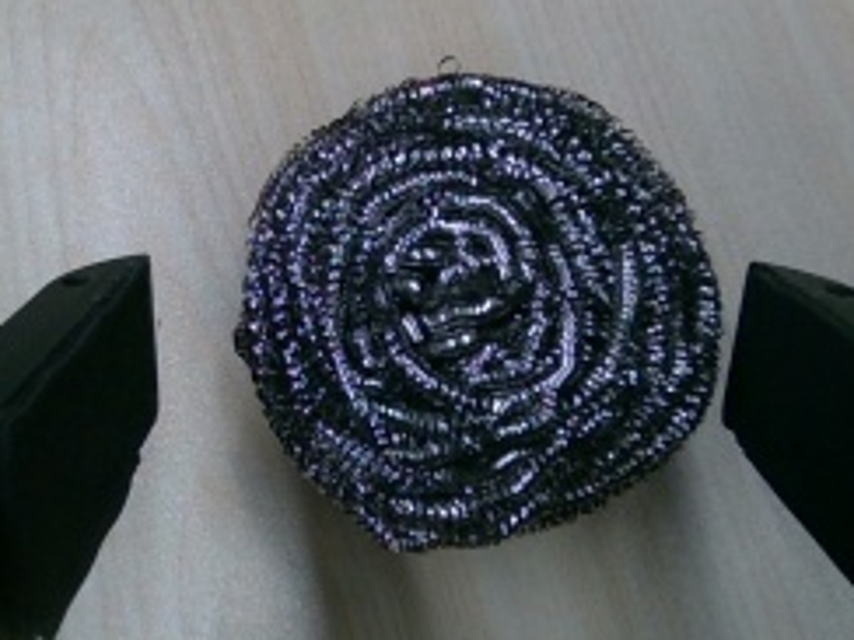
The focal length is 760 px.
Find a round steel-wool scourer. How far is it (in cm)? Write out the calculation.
Pixel: (477, 333)
Opposite edges: (261, 395), (687, 217)
Span in pixels = sqrt((687 - 261)^2 + (395 - 217)^2) = 462 px
Actual span: about 5.5 cm
Distance = focal length * actual span / span in pixels = 760 * 5.5 / 462 = 9.0 cm
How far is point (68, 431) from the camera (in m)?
0.072
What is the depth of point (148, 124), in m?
0.133
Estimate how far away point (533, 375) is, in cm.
8.6
